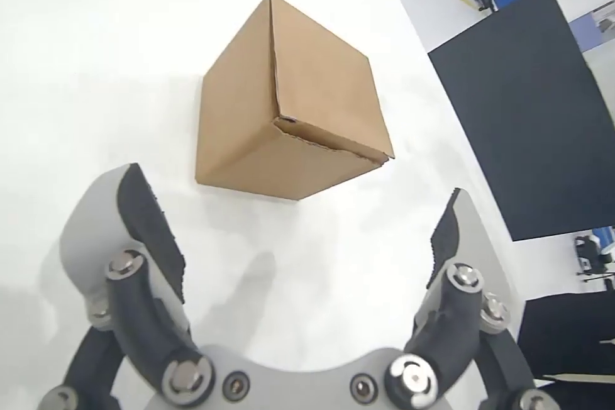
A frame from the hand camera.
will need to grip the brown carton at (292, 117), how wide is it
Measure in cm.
Side to side, the width of the brown carton at (292, 117) is about 12 centimeters.
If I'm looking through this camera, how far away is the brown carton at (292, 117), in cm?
Measured from the camera, the brown carton at (292, 117) is 13 centimeters away.
